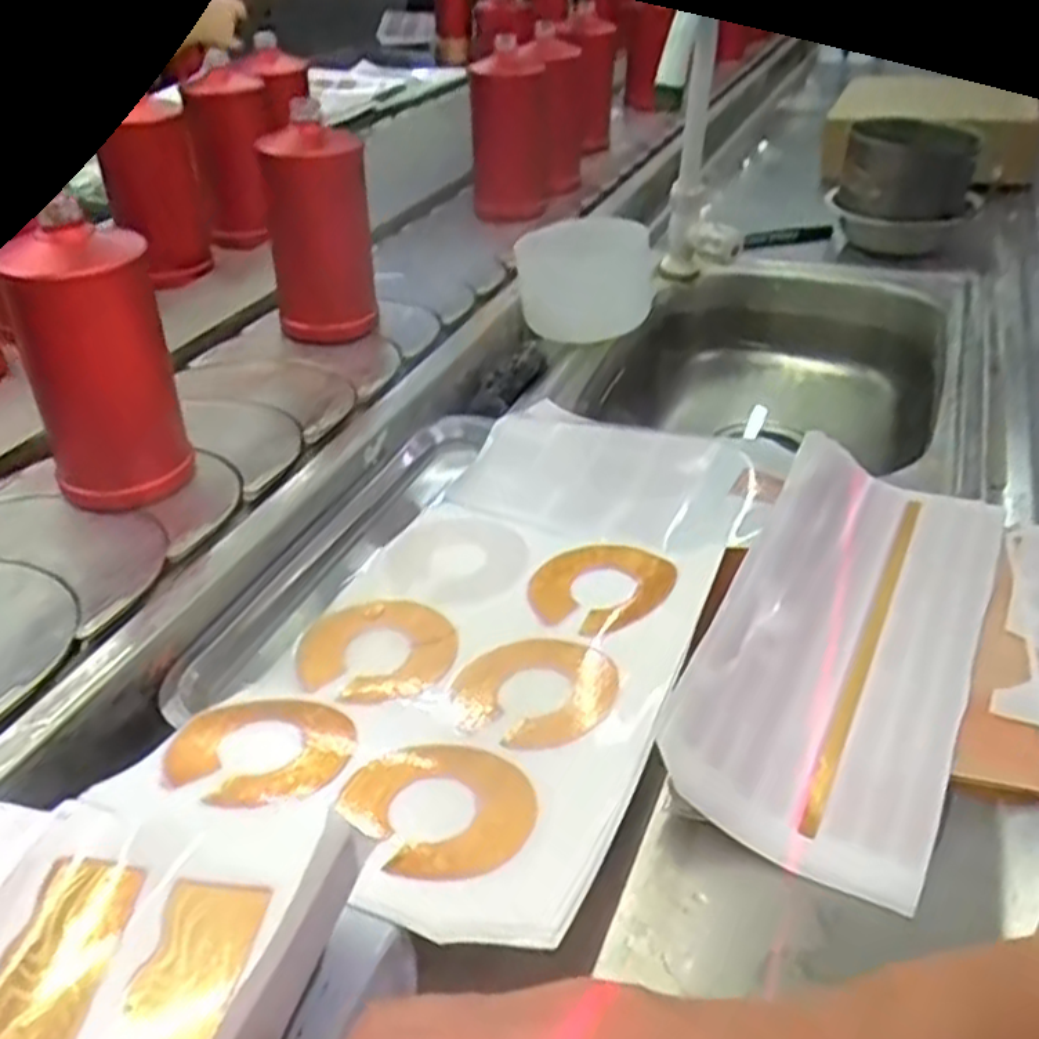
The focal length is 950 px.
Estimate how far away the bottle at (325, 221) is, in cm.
82.2
